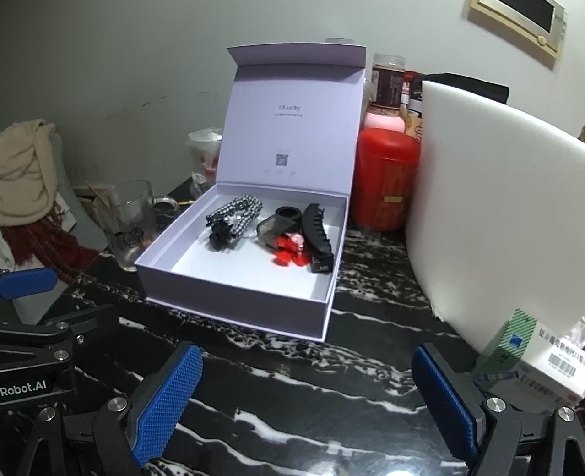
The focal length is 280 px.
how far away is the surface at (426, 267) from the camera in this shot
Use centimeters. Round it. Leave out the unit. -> 33
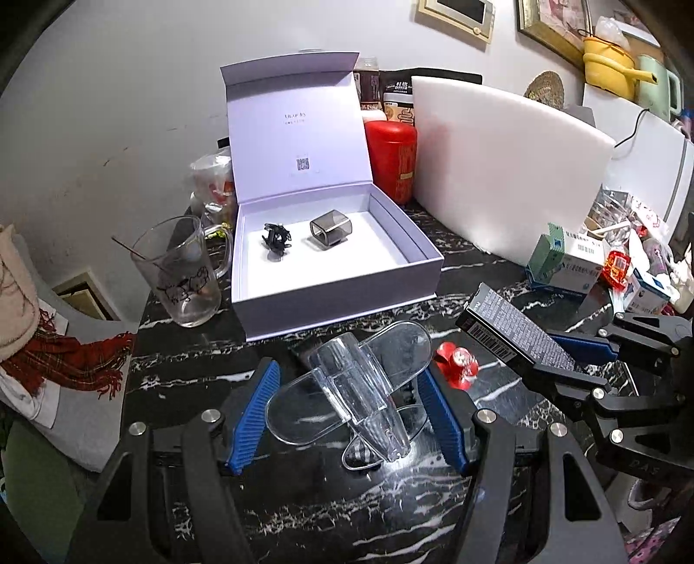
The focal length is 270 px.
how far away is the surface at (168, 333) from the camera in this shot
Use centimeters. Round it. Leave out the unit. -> 28
